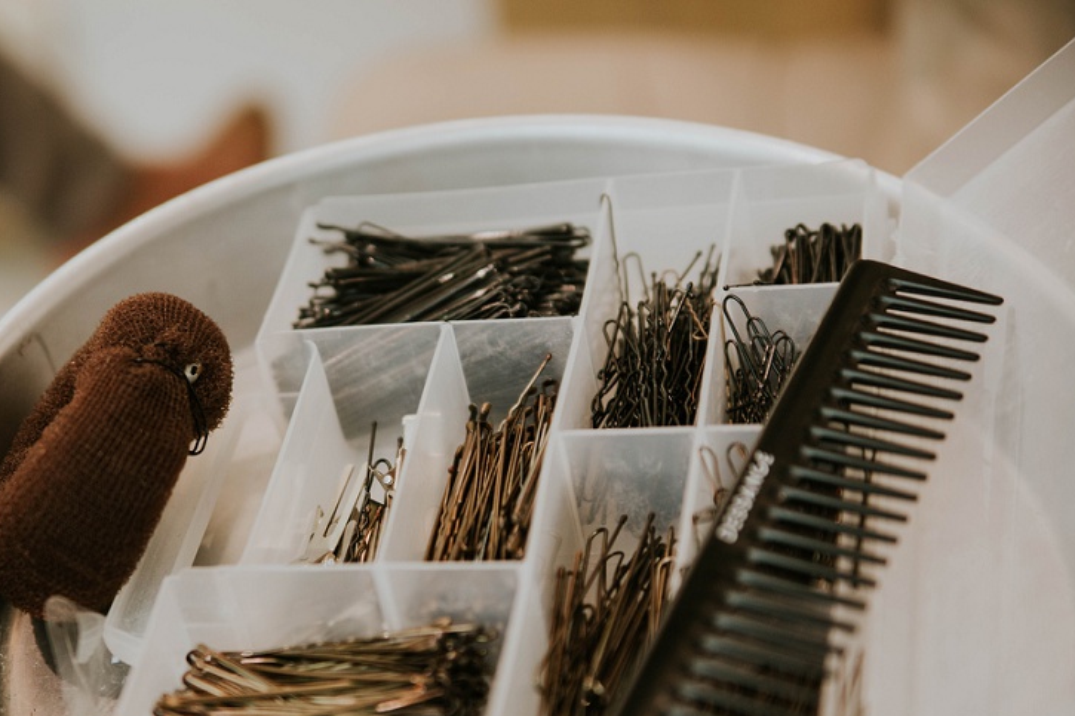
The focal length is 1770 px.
<question>Please tell me the depth of the black wide-tooth comb at column 794, row 546 as seen from the camera. Measure in centimeters. Roughly is fine.</question>
<answer>Around 48 cm.</answer>
<question>How much is the width of the brown hair donut at column 104, row 454, in centimeters? Roughly is fine.</question>
<answer>Around 5 cm.</answer>
<question>What depth would a depth sensor at the camera report for the brown hair donut at column 104, row 454, in centimeters? Roughly is fine.</question>
<answer>Around 52 cm.</answer>
<question>real length of the brown hair donut at column 104, row 454, in centimeters? Roughly is fine.</question>
<answer>Around 10 cm.</answer>
